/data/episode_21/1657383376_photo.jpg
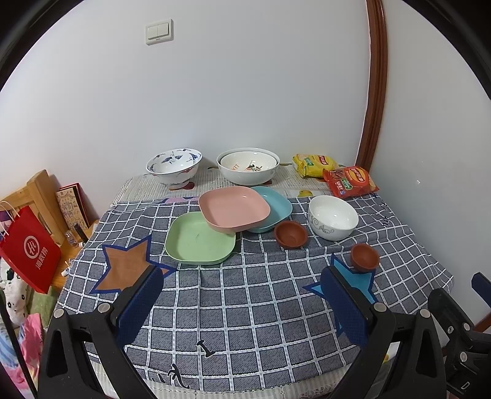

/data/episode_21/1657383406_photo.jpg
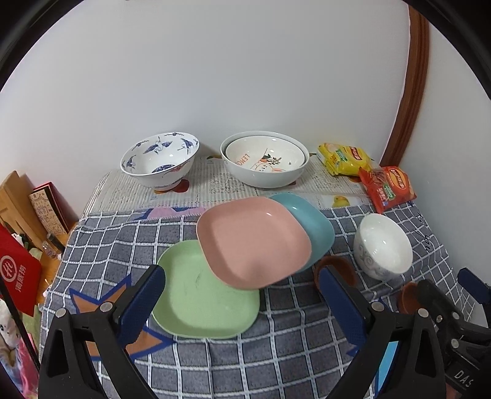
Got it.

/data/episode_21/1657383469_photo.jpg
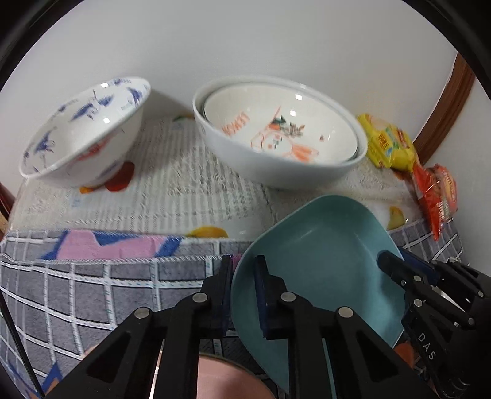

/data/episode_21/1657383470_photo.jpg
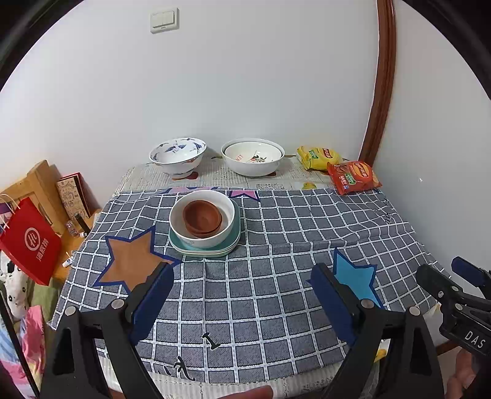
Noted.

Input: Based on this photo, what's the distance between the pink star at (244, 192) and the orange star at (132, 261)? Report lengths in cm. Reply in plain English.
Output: Roughly 31.9 centimetres in a straight line.
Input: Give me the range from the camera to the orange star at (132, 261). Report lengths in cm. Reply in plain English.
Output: 32.3 centimetres or so.
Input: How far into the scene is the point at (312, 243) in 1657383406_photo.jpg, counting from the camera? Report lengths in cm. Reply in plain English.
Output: About 30.7 centimetres from the camera.
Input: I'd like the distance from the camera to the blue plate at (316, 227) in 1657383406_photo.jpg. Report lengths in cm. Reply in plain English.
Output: I'd estimate 31.6 centimetres.
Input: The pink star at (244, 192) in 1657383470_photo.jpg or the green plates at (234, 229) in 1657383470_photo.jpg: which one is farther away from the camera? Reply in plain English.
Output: I think the pink star.
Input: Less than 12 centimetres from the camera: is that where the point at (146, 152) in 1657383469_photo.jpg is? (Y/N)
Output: N
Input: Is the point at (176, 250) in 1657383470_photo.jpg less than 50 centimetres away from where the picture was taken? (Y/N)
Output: Y
